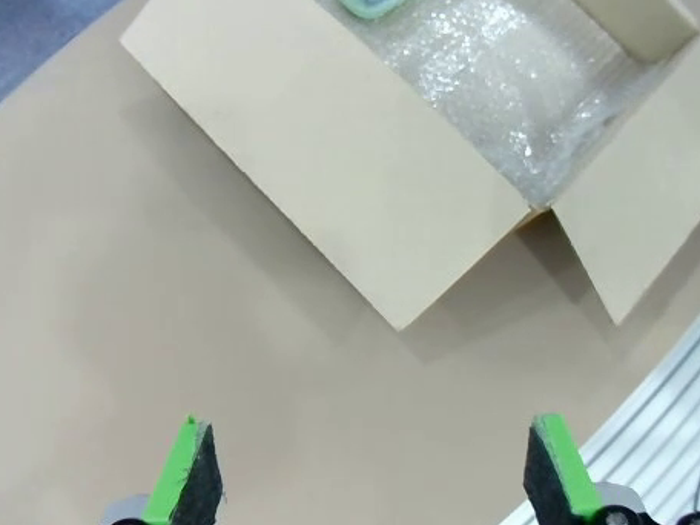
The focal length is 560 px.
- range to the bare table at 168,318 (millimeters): 438
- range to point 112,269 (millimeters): 443
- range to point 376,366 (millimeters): 440
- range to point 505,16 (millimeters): 485
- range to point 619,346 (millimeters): 450
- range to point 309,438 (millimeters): 429
